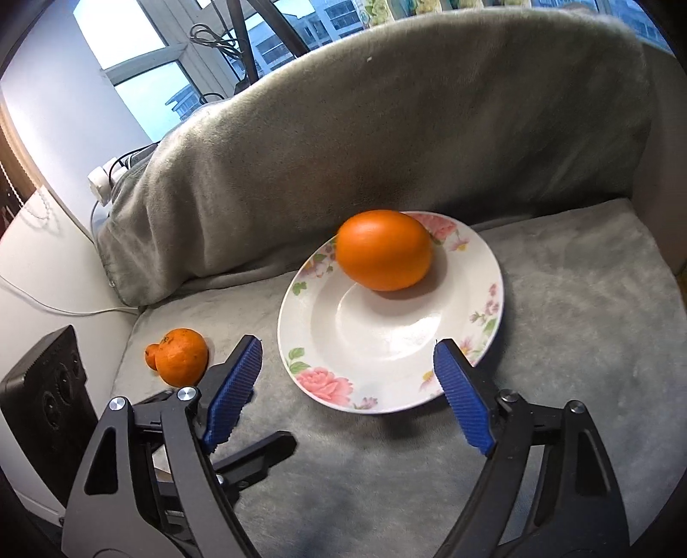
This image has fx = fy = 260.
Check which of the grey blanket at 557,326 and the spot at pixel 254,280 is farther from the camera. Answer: the spot at pixel 254,280
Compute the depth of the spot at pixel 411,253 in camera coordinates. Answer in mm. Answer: ~189 mm
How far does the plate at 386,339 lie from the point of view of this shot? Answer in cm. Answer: ~20.1 cm
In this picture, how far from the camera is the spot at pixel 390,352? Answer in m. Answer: ~0.191 m
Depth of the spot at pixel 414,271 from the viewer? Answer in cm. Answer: ~19.5 cm
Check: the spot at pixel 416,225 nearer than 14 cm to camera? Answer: no
